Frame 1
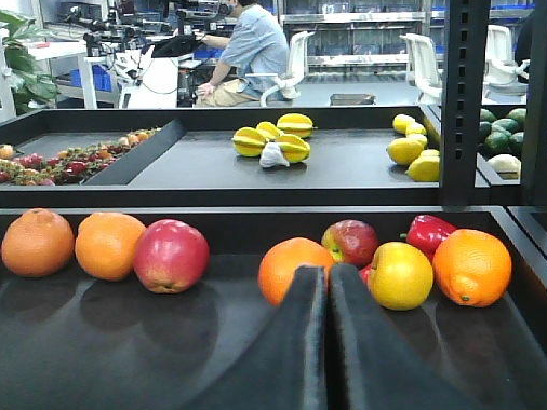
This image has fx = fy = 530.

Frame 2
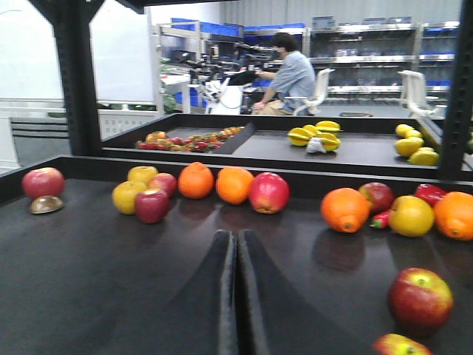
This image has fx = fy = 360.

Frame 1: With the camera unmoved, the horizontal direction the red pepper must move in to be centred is left.
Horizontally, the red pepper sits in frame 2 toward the right.
